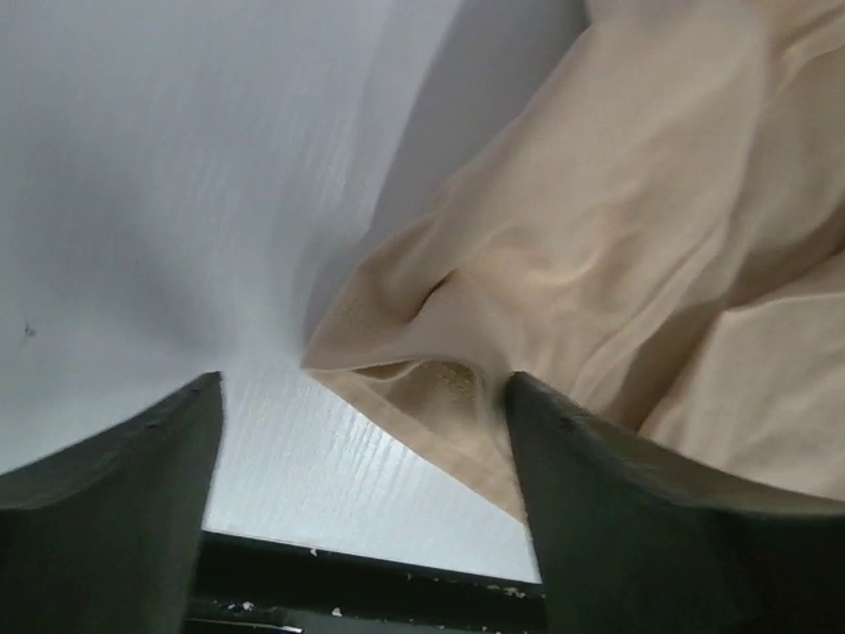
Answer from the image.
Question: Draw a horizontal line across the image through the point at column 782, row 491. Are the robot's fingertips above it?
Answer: Yes.

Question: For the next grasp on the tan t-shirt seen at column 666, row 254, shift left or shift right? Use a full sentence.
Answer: To center on the tan t-shirt seen at column 666, row 254, the arm must translate right.

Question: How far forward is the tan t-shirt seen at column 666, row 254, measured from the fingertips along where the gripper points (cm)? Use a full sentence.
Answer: Only counting the approach direction, the tan t-shirt seen at column 666, row 254 is forward of the fingertip plane by 4.2 cm.

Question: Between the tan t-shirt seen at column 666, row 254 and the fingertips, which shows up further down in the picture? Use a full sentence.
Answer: In the picture, the fingertips appear further down.

